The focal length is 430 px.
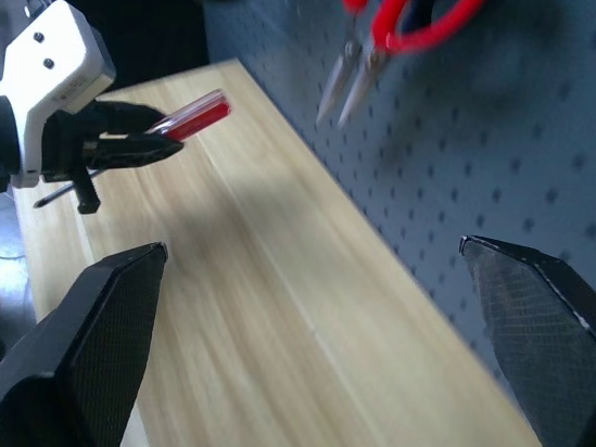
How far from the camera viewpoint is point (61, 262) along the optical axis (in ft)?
1.170

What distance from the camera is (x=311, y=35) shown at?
368 mm

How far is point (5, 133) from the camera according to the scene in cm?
23.3

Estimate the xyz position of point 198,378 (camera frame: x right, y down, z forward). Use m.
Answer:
(-0.073, 0.112, 0.308)

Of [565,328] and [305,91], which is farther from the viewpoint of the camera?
[305,91]

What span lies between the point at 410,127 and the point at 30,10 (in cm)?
25.4

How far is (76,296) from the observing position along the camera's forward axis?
72 millimetres

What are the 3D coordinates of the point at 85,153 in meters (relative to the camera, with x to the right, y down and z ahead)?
(-0.143, -0.047, 0.277)

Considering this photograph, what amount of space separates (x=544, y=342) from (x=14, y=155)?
271 mm

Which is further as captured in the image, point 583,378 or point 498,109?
point 498,109

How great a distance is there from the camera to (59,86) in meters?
0.222

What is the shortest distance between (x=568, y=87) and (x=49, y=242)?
0.392m

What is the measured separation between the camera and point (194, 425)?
290mm

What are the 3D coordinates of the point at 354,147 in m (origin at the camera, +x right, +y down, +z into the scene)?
(0.049, -0.067, 0.376)

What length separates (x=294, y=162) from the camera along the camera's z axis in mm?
445

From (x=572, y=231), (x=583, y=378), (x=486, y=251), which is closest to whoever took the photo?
(x=583, y=378)

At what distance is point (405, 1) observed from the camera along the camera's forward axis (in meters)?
0.195

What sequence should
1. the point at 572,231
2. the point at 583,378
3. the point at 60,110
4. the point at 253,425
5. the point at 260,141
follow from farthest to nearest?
the point at 260,141 > the point at 253,425 > the point at 60,110 > the point at 572,231 > the point at 583,378

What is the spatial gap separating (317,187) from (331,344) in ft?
0.529

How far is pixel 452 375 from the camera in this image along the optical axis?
32.1 cm

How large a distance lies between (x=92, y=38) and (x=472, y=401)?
0.340 meters

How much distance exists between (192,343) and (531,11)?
0.958 ft
